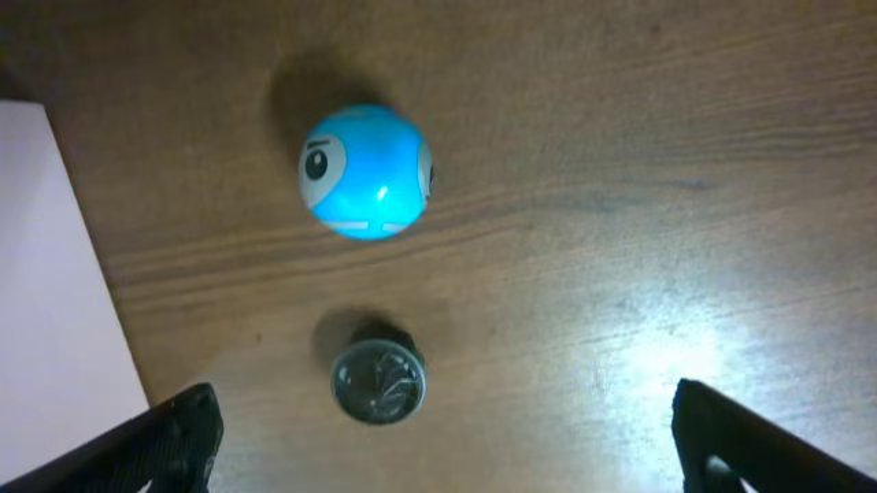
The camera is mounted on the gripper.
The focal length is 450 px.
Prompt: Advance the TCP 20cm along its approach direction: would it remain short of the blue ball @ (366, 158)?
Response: no

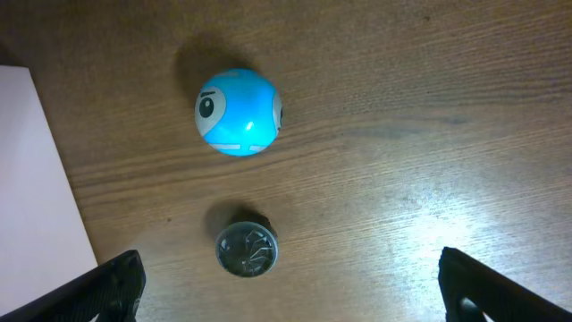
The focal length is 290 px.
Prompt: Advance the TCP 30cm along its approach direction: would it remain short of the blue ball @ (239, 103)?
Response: no

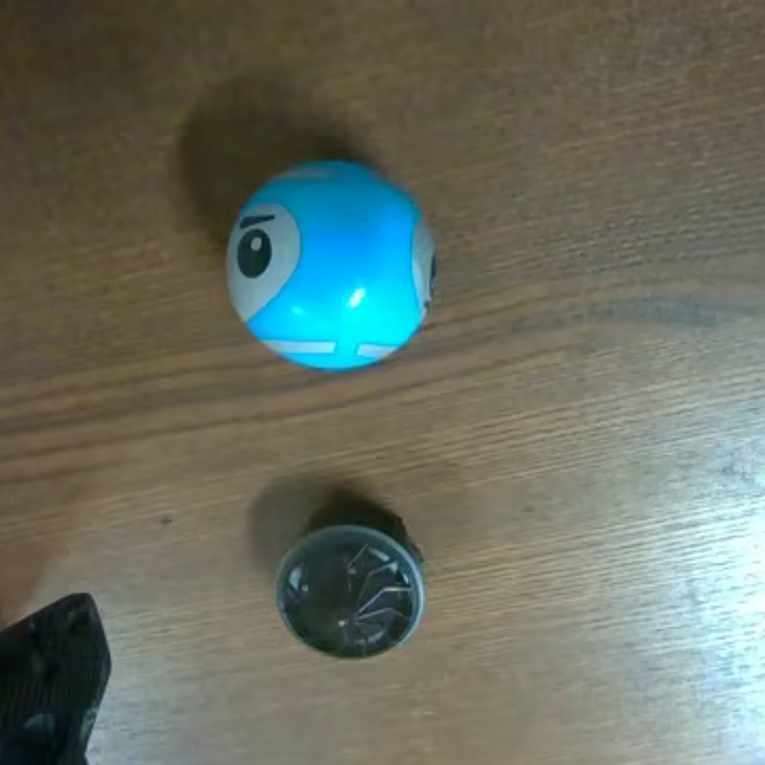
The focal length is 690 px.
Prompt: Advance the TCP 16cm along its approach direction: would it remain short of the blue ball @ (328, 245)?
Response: no

